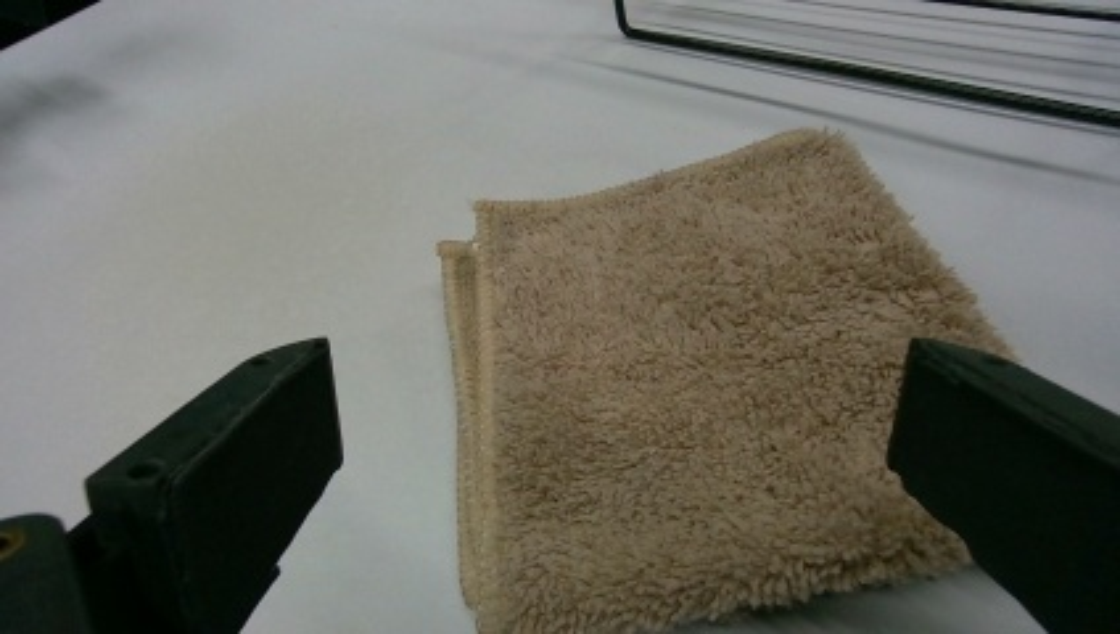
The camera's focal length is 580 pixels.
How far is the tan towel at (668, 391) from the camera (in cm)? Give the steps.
Actual span ≈ 13.7 cm
Edges: (457, 432), (991, 329)
Span in pixels = √((991 - 457)² + (432 - 329)²) = 544 px
Depth = focal length × actual span / span in pixels = 580 × 13.7 / 544 = 14.6 cm
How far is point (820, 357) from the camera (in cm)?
13.7
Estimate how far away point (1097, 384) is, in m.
0.132
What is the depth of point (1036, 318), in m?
0.146
